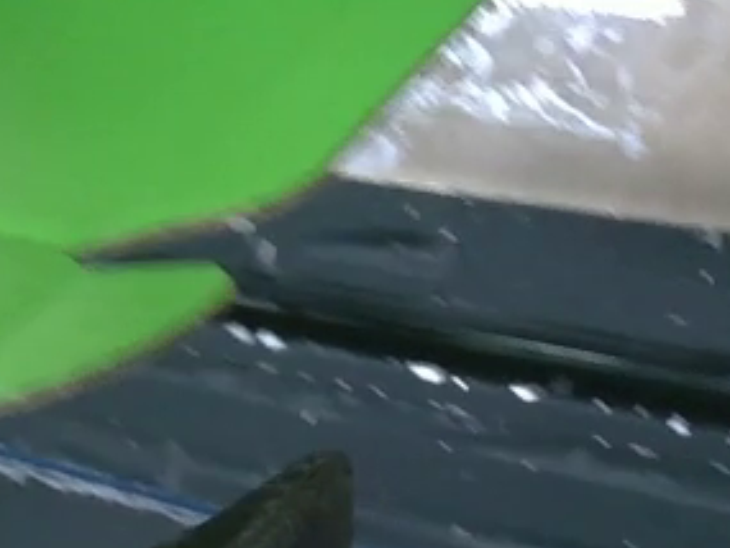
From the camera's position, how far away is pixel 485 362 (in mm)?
216

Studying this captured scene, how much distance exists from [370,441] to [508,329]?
0.05 metres

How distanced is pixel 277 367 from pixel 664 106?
115 mm

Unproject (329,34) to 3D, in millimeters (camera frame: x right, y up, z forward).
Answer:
(-4, 29, 130)

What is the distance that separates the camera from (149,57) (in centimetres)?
13.7

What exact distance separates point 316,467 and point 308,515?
11 millimetres

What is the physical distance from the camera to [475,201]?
0.20m

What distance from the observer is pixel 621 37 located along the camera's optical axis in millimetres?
169

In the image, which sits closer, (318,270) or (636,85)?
(636,85)

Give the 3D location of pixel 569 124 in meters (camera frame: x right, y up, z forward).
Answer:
(0.037, 0.027, 0.182)

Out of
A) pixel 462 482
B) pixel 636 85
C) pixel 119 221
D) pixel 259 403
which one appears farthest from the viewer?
pixel 259 403

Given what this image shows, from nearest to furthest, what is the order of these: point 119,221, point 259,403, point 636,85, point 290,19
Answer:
point 119,221 → point 290,19 → point 636,85 → point 259,403

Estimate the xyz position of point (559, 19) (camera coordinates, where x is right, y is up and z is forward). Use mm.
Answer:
(34, 44, 174)

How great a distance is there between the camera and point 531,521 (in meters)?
0.22

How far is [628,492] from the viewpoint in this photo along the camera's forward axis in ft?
0.68

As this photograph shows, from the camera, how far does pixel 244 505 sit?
0.399ft

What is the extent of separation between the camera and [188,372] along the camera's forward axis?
0.864 ft

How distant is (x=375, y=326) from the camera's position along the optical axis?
0.23 meters

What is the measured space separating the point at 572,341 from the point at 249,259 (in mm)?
82

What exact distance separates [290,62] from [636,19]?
6.9cm

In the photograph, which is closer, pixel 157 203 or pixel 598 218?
pixel 157 203

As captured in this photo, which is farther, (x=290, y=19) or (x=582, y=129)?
(x=582, y=129)

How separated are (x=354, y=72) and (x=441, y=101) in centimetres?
7.7
